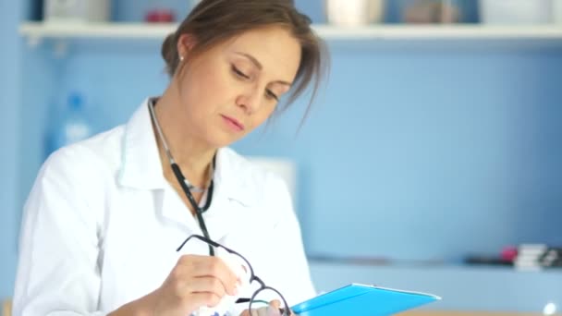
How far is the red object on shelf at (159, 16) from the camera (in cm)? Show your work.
Opposite edges: (145, 16), (174, 16)
Physical size ~ 9.0 cm
Size in pixels = 174 - 145 = 29 px
Focal length ~ 920 px
Distance = focal length * physical size / size in pixels = 920 * 9.0 / 29 = 285.5 cm
